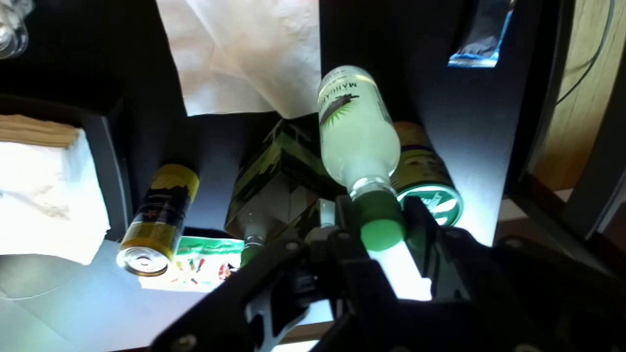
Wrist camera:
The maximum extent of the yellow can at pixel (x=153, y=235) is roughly 14.4 centimetres.
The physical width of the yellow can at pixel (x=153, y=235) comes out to 5.4 centimetres.
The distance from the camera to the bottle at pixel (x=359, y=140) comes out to 19.8 centimetres.
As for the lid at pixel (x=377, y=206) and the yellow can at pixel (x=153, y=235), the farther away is the yellow can.
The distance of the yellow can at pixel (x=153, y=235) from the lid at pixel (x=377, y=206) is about 30.8 centimetres.
